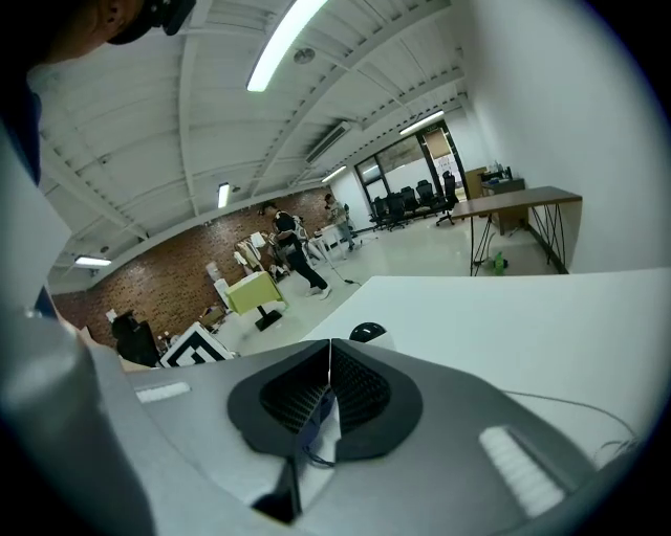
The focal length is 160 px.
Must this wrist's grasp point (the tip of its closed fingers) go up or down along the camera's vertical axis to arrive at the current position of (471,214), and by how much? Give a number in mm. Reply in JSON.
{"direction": "up", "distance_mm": 414}

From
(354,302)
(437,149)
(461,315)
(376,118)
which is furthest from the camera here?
(437,149)

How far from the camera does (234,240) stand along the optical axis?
4.014 metres

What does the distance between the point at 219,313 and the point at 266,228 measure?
8.901 ft

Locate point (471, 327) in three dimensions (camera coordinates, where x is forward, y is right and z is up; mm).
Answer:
(231, 258, -118)

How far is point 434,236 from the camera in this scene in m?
2.741

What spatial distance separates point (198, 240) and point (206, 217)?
25.82 inches

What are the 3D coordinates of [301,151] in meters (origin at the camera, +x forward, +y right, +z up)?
(3.364, -0.767, 2.746)

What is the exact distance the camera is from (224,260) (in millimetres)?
3838

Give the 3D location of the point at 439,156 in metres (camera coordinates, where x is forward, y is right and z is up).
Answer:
(3.409, 2.941, 2.970)

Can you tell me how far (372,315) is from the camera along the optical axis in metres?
0.406

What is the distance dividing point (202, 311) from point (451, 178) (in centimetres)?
657.4

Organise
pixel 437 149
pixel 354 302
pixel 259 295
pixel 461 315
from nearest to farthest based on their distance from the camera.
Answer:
pixel 461 315 < pixel 354 302 < pixel 259 295 < pixel 437 149

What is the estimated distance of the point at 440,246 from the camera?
226.8 centimetres

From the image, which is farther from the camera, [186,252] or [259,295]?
[186,252]

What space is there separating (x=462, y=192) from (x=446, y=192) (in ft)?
4.402

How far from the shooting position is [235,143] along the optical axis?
6.723 ft

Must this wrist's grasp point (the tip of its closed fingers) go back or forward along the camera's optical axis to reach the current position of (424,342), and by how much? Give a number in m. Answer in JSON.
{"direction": "forward", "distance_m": 0.151}

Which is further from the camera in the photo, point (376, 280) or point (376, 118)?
point (376, 118)

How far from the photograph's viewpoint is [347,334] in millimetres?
375

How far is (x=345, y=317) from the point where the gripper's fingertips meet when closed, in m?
0.358

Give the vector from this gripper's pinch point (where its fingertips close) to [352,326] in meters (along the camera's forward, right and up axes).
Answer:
(0.292, 0.059, -0.109)

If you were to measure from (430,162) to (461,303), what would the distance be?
5.108 meters

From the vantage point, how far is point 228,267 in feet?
12.723

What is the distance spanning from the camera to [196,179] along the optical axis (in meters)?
2.242

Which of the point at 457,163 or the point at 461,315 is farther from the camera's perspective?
the point at 457,163

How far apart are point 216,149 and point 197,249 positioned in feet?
8.826
